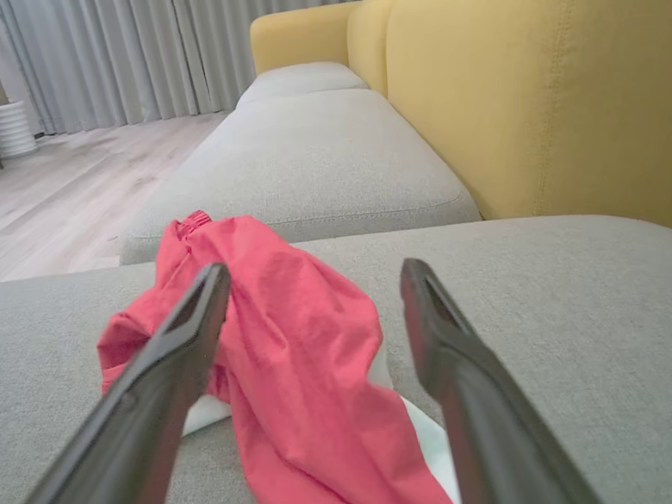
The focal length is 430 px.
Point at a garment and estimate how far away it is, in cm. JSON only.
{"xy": [301, 343], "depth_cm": 22.4}
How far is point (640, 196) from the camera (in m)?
0.553
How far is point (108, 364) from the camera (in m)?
0.247
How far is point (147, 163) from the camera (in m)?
2.342
